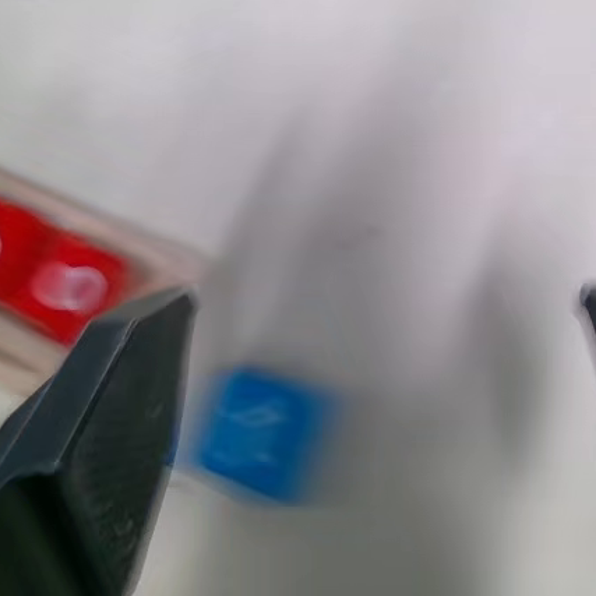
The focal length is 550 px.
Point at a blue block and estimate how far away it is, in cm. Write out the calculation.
Location: (260, 434)
Edges: (205, 415), (316, 450)
Size in the image = sqrt((316 - 205)^2 + (450 - 415)^2) = 116 px
Physical size: about 3.1 cm
Distance from the camera = focal length * physical size / size in the image = 550 * 3.1 / 116 = 14.7 cm
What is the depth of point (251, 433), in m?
0.142
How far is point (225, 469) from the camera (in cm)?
13.8
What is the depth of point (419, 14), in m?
0.199
